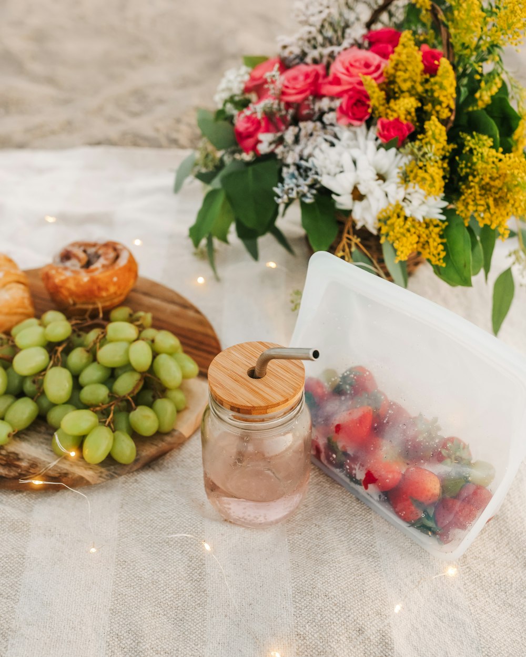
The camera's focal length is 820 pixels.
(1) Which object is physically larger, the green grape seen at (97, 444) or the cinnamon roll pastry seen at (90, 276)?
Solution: cinnamon roll pastry
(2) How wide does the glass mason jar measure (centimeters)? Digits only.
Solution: 8.1
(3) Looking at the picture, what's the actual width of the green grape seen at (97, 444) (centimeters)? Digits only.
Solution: 2.2
